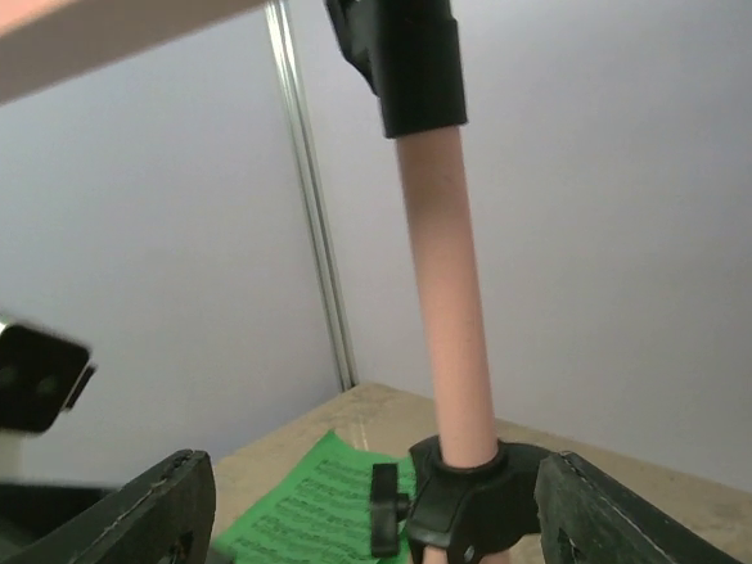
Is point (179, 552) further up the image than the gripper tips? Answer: no
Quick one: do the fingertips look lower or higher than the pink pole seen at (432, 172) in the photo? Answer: lower
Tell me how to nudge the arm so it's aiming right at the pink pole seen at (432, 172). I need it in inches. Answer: right 0.6 inches; up 1.7 inches
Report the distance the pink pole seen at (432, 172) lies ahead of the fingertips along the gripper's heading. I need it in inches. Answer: 2.8 inches
